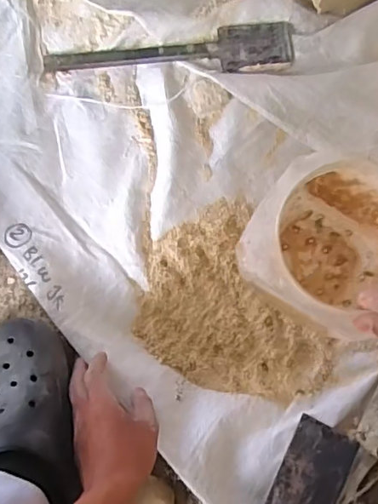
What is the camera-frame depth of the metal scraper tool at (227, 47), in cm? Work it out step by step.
Opposite edges: (45, 71), (292, 40)
Actual size across the line of sight ≈ 32.9 cm
Apparent size = √((292 - 45)² + (71 - 40)²) = 249 px
Focal length ≈ 510 px
Depth = focal length × actual size / apparent size = 510 × 32.9 / 249 = 67.4 cm
